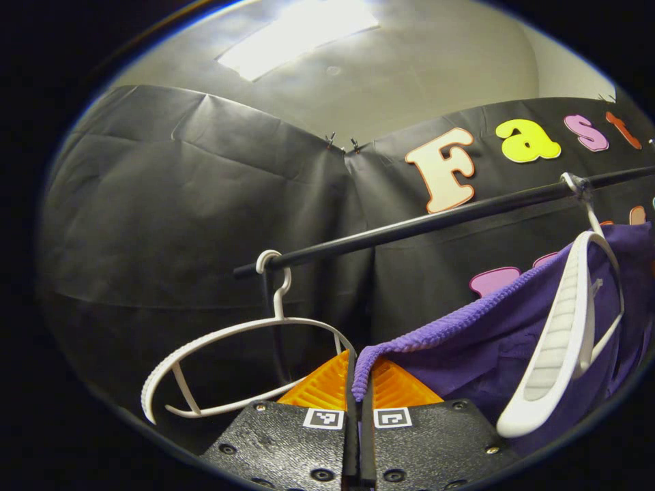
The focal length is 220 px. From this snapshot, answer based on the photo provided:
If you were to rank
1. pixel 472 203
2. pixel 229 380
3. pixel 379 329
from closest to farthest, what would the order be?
pixel 472 203
pixel 229 380
pixel 379 329

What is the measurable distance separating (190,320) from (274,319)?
7.35 inches

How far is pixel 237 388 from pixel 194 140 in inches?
23.67

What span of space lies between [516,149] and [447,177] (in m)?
0.292

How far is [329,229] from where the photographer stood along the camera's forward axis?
2.103 ft

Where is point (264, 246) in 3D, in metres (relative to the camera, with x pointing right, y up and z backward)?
(-0.138, -0.002, -0.460)

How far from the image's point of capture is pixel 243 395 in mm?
300

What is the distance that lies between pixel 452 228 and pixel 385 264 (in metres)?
0.257

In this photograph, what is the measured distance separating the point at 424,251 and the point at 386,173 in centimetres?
39.1

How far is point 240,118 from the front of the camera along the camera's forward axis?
527mm

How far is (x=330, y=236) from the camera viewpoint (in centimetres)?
63.3

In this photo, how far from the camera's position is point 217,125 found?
0.457 m

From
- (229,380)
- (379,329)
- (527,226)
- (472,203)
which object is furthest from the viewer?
(379,329)

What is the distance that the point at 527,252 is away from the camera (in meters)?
0.401

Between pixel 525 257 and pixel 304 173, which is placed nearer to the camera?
pixel 525 257

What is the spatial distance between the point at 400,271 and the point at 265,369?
1.670ft

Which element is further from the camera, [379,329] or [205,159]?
[379,329]

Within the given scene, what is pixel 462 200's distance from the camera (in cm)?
56.5

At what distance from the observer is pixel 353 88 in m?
1.294

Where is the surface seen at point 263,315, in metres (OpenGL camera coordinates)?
(-0.127, -0.151, -0.389)

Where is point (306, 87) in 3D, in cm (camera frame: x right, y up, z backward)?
(-24.5, 147.6, -135.3)

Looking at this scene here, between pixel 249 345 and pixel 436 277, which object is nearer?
pixel 249 345

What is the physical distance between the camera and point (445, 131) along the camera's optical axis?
2.135 feet
